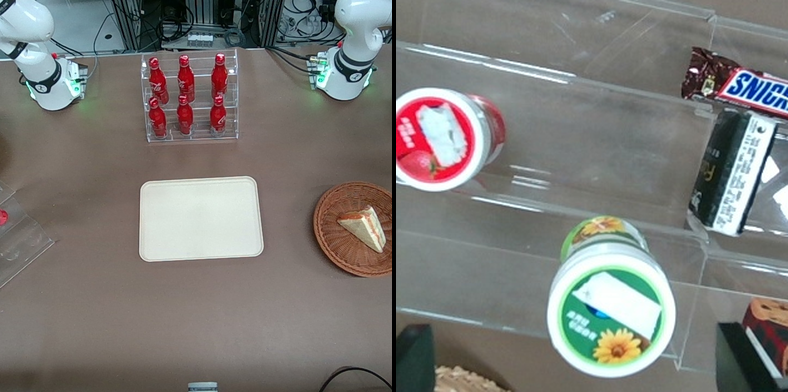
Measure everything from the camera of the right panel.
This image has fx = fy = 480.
1. Give the 3D distance separating the surface at <739, 359> and the green gum at <613, 306>. Tell me briefly.
roughly 0.101 m
2. At what distance from the camera does the green gum at <613, 306> appear? Tell me briefly.
0.213 m or so.
3. Is the red-lidded gum at <440, 139> less than 0.2 m away from where the picture was taken?
no
4. I need to know: is the surface at <739, 359> over 0.2 m from the camera?
no
5. Which is at a greater distance from the camera, the surface at <465, 154> or the surface at <710, 104>? Tell me briefly.
The surface at <710, 104> is deeper.
6. Please report how much more distance separates the camera from the surface at <513, 342> than from the surface at <441, 152>. Tell me briefly.
About 0.201 m.
7. Say which is more distant from the camera: the surface at <693, 222> or the surface at <417, 39>. Tell me briefly.
The surface at <417, 39> is deeper.
8. What is the direct line distance between the surface at <710, 104> and the red-lidded gum at <440, 139>? Tell me briefly.
Around 0.228 m.
